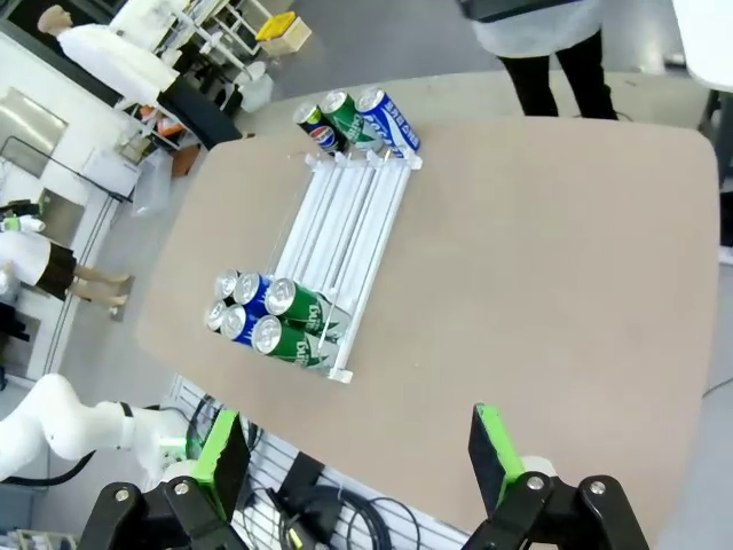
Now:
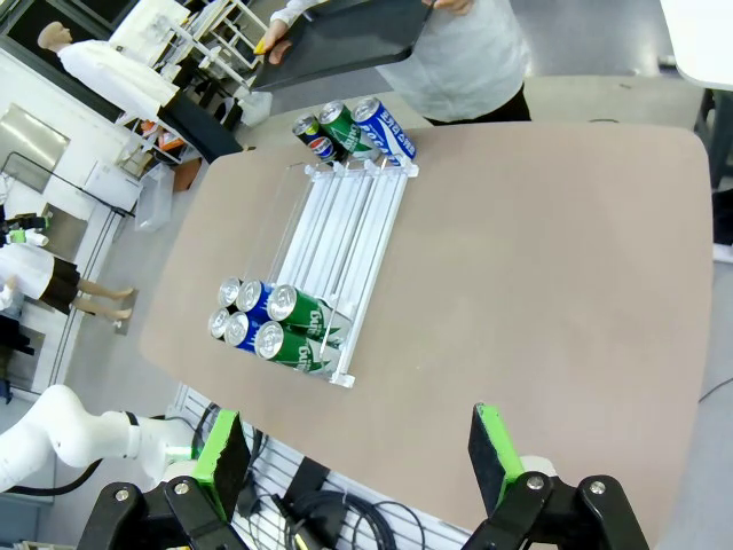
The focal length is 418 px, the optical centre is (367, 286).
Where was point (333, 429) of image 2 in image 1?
[330, 425]
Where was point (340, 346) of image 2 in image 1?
[339, 341]
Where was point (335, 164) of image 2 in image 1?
[336, 154]
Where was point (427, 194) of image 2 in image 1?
[431, 187]
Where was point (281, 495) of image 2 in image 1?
[275, 489]
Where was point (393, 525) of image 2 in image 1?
[388, 521]
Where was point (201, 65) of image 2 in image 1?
[201, 51]
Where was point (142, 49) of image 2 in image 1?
[143, 34]
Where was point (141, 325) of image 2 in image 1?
[137, 313]
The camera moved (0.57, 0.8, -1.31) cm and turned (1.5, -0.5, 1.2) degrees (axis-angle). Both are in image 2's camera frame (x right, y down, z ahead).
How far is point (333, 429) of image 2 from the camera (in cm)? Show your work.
Match in image 1: (330, 425)
Lens distortion: small
Corrected for the turn = (330, 425) rotated by (-1.5, 0.5, -1.2) degrees = (336, 438)
Disparity in y = 438 - 429 = 9 px, too small to triangulate
Depth ≈ 60.0 cm
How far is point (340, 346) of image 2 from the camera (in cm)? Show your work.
Match in image 1: (339, 341)
Lens distortion: small
Corrected for the turn = (339, 341) rotated by (-1.5, 0.5, -1.2) degrees = (344, 353)
Disparity in y = 353 - 346 = 7 px, too small to triangulate
Depth ≈ 63.2 cm
